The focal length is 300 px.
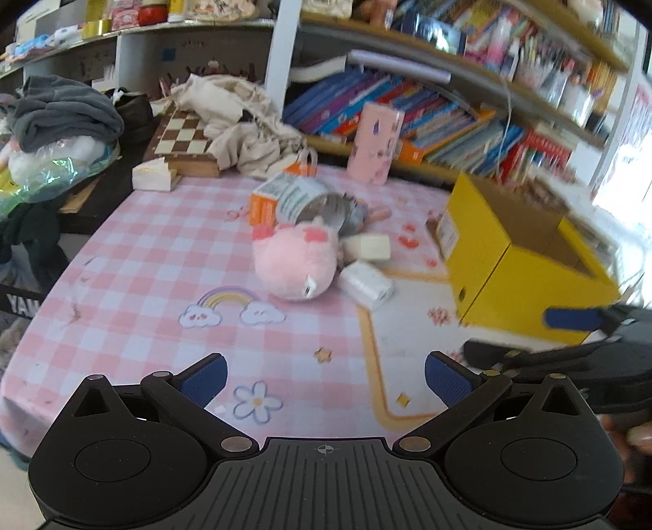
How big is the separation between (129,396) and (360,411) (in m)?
0.205

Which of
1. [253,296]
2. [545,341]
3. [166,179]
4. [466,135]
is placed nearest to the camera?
[253,296]

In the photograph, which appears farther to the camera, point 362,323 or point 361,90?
point 361,90

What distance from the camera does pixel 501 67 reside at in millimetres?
503

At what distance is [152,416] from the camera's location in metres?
0.080

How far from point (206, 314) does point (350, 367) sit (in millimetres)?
150

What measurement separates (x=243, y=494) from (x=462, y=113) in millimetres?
836

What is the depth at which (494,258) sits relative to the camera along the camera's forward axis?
0.300 meters

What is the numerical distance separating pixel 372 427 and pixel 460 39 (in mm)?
772

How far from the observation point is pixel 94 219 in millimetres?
359

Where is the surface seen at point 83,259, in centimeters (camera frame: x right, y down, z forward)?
(-31.4, -3.0, 29.8)

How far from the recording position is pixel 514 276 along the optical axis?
11.61 inches

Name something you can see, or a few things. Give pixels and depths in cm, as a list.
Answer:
- pink plush pig (295, 261): 27.8 cm
- tall pink canister (377, 142): 53.9 cm
- open yellow box (505, 261): 28.5 cm
- orange carton (263, 206): 38.8 cm
- white charger block (366, 283): 32.8 cm
- cream block (373, 247): 35.2 cm

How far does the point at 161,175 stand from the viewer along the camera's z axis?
0.427 m

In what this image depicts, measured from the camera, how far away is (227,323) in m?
0.285

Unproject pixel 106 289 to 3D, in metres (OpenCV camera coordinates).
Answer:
(-0.249, 0.008, 0.277)

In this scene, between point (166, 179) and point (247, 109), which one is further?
point (247, 109)

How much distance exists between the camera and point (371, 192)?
1.902 feet
